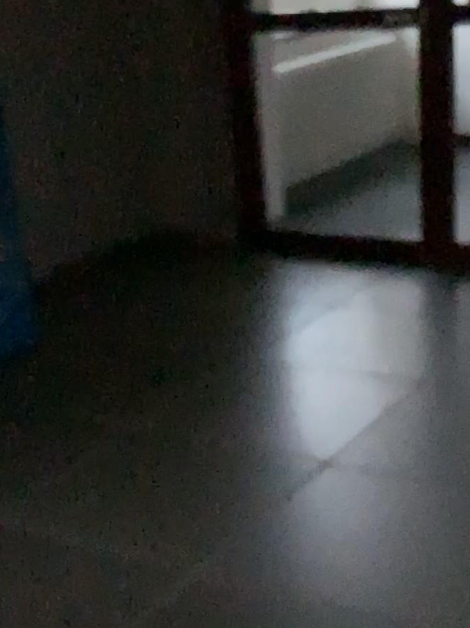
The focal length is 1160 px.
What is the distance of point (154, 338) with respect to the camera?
15.0 feet

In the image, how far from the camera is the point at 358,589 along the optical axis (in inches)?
107

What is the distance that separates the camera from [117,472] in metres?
3.47

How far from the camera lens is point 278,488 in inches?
128

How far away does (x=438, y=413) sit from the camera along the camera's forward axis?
11.9ft

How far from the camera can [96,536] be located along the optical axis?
3103 millimetres

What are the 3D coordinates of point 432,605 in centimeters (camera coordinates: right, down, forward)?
(46, 67, 262)

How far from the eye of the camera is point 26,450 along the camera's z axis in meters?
3.68

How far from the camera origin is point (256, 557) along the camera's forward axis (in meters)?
2.91

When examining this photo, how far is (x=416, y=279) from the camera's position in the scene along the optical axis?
4.99 metres
